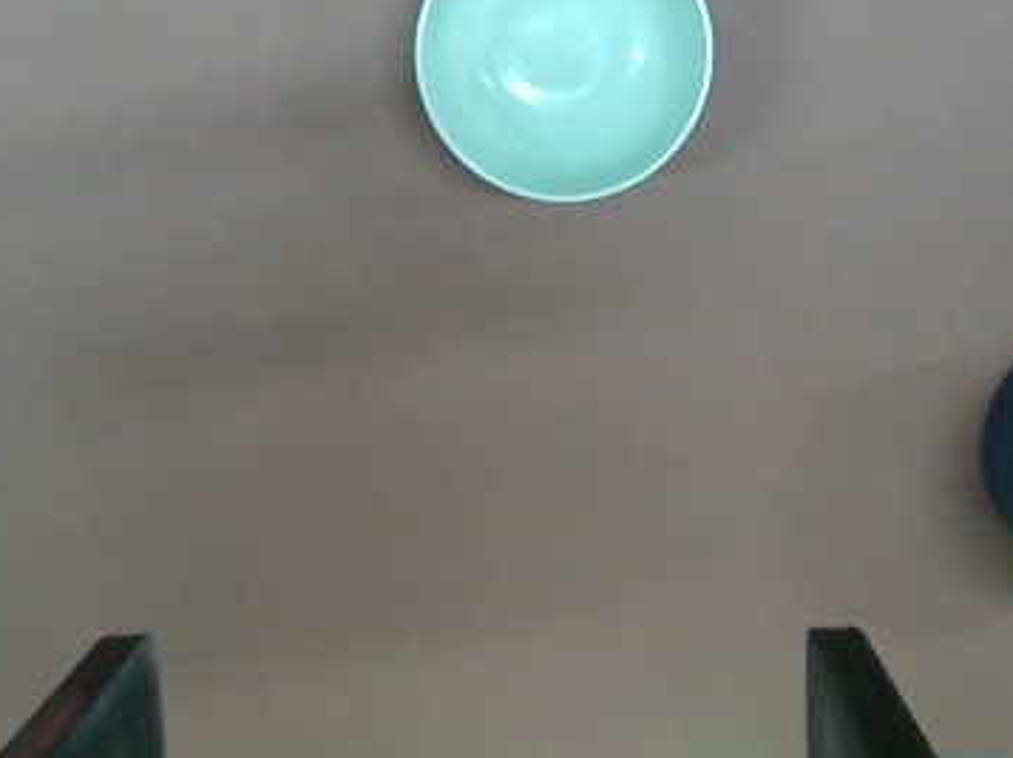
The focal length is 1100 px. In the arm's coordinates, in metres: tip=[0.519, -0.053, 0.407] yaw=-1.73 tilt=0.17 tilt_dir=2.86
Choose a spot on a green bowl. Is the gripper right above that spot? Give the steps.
Green bowl: at (563, 41)
Where the gripper would land: (545, 137)
Error right in the image ≈ 0.010 m
Error up in the image ≈ 0.047 m
Image right, in the arm's axes = (cos(yaw), sin(yaw)) = (cos(-1.73), sin(-1.73)) = (-0.159, -0.987)
Image up, in the arm's axes = (-sin(yaw), cos(yaw)) = (0.987, -0.159)
Move = error right × image right + error up × image up = 0.010 × (-0.159, -0.987) + 0.047 × (0.987, -0.159) = (0.045, -0.017) m
New position = tip + move = (0.519, -0.053) + (0.045, -0.017) = (0.564, -0.070) m
Distance to move = √(0.045² + (-0.017)²) = 0.048 m
Lined up (within 0.02 m)? 0.048 ≥ 0.02, so no
